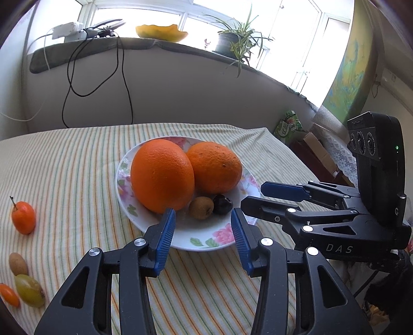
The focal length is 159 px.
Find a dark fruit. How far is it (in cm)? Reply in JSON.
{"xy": [222, 204], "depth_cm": 17.7}
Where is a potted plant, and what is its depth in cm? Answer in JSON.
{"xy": [232, 41], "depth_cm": 39.9}
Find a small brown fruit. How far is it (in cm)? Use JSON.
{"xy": [201, 207], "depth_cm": 16.2}
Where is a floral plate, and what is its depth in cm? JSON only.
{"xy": [180, 233], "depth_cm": 14.1}
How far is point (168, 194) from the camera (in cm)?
13.5
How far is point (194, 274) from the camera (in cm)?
12.8
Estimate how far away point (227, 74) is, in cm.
50.1
